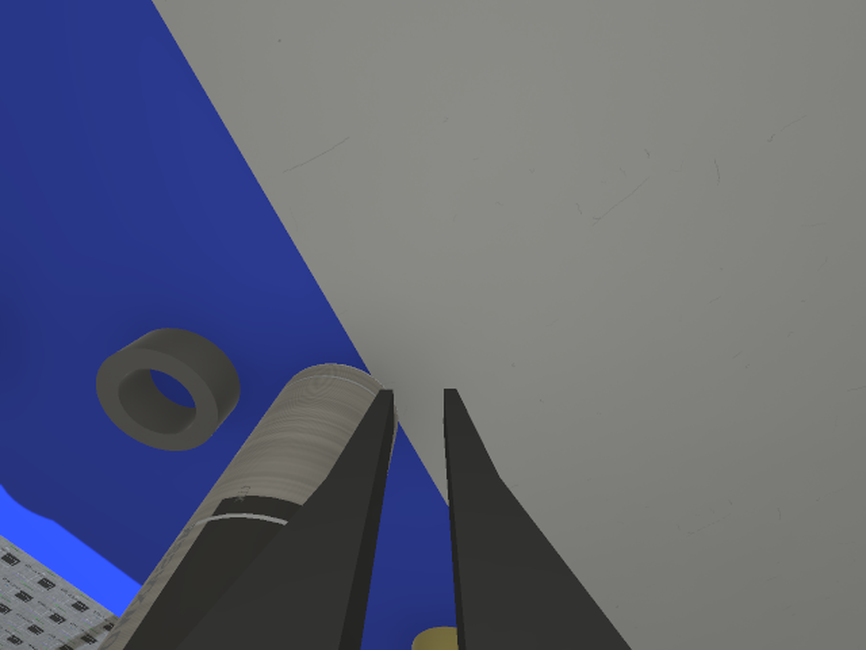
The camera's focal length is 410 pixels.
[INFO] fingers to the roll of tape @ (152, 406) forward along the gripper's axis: 36 millimetres.
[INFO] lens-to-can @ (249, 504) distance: 106 millimetres.
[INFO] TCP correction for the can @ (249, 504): Left: 42 millimetres, down: 6 millimetres.
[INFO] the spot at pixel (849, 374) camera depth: 165 millimetres.
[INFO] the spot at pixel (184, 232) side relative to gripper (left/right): Left.
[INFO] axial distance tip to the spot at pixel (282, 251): 29 millimetres.
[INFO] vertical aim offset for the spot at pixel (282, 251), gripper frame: Up: 52 millimetres.
